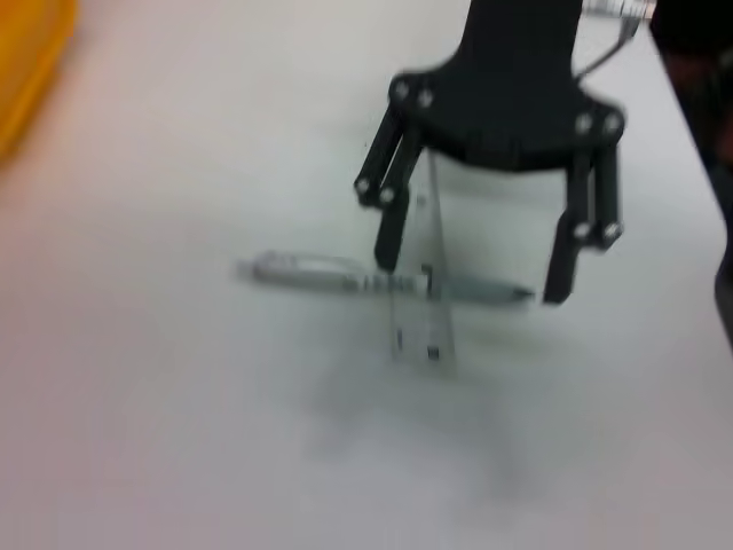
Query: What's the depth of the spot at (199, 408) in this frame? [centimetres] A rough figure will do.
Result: The depth is 30 centimetres.
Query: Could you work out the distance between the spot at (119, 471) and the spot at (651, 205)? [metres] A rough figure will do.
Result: 0.33 metres
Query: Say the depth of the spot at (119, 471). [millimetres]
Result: Roughly 284 millimetres from the viewpoint.
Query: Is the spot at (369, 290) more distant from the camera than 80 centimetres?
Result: no
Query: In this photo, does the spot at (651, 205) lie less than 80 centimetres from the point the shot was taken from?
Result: yes
